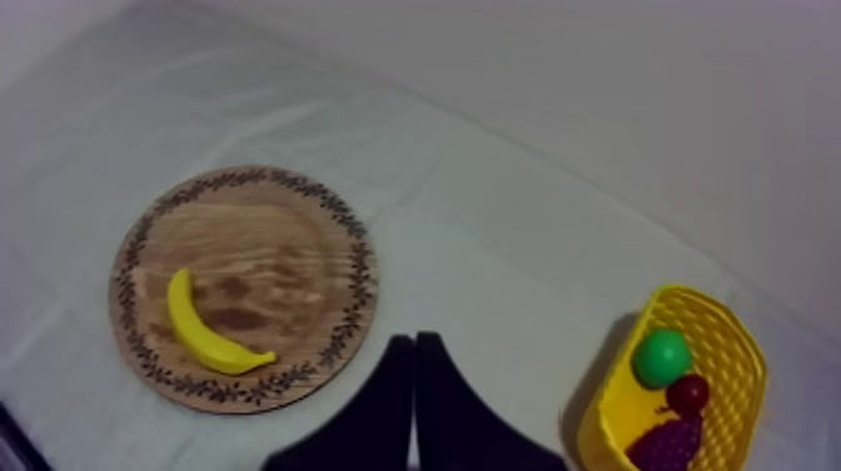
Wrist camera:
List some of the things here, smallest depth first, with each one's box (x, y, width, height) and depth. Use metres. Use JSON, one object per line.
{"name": "yellow banana", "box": [168, 268, 107, 108], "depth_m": 0.410}
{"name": "dark red round fruit", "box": [666, 375, 44, 41], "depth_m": 0.458}
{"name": "yellow basket", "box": [577, 286, 189, 185], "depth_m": 0.461}
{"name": "green ball", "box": [632, 328, 60, 62], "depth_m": 0.466}
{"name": "round wooden plate", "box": [109, 167, 268, 246], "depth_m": 0.508}

